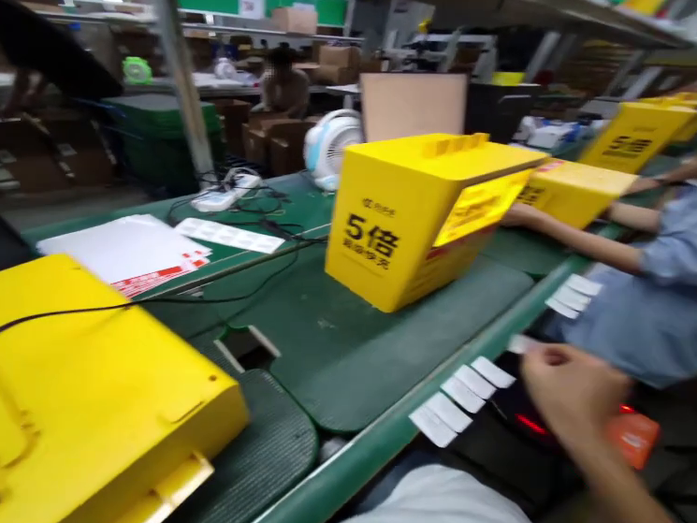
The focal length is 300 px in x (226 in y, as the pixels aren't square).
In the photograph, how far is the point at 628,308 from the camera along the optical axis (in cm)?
84.9

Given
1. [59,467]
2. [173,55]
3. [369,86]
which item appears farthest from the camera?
[369,86]

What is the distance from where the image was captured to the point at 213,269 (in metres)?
0.565

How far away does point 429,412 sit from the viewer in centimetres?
40.1

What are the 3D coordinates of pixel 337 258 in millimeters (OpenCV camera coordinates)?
(-24, -8, 569)

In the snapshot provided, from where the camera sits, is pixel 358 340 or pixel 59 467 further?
pixel 358 340

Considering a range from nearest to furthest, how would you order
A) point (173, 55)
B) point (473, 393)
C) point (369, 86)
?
point (473, 393), point (173, 55), point (369, 86)

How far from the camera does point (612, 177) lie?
32.52 inches

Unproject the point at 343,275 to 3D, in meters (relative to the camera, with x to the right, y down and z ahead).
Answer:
(-0.014, 0.034, 0.578)

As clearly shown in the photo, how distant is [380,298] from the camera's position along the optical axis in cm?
53.7

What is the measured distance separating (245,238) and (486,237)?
476 mm

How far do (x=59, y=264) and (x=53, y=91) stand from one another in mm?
2562

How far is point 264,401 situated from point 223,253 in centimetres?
38.5

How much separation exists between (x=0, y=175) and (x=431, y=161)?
3.165 meters

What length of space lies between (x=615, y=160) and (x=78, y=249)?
1787 mm

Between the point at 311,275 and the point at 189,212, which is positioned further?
the point at 189,212

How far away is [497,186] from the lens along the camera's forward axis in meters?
0.426

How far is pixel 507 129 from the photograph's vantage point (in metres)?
1.279

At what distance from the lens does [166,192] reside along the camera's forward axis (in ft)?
5.368

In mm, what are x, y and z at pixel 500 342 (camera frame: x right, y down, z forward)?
(233, 169, 525)

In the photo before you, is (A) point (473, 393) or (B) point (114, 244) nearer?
(A) point (473, 393)

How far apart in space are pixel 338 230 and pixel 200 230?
1.173 feet

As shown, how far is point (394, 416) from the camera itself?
0.393m
